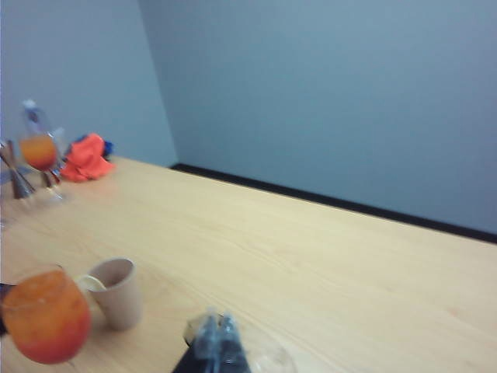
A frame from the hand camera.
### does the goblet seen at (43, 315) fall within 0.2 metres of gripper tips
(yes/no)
No.

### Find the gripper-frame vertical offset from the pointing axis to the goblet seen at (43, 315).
Down 0.218 metres.

